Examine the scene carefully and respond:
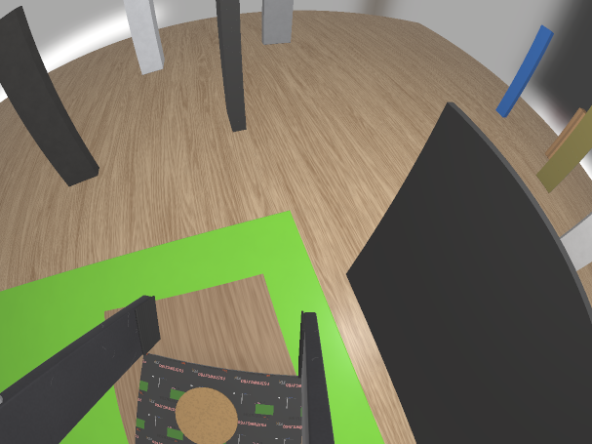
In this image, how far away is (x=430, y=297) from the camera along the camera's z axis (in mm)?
580

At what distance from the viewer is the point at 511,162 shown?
1701mm

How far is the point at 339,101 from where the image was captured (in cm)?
181.1

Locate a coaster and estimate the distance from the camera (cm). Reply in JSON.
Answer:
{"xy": [206, 417], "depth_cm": 26.6}

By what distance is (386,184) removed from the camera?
4.606 ft

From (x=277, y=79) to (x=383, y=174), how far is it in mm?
1209

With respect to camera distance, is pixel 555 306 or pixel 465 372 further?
pixel 465 372

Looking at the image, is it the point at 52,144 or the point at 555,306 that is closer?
the point at 555,306

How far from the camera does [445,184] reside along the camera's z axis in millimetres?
461

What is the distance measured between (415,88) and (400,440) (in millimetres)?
2642

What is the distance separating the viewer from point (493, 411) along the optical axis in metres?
0.371

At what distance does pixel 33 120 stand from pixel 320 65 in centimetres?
226.4

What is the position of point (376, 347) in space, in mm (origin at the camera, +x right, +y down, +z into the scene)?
(328, 510, 951)

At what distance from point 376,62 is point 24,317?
10.117 feet

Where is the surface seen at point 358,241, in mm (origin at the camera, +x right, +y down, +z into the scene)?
(291, 91, 1204)

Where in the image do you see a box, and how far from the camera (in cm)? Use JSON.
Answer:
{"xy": [251, 399], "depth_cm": 28.9}

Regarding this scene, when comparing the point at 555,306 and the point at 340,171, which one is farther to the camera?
the point at 340,171

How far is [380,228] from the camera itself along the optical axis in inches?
29.48

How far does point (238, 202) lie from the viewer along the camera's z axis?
127.3 cm
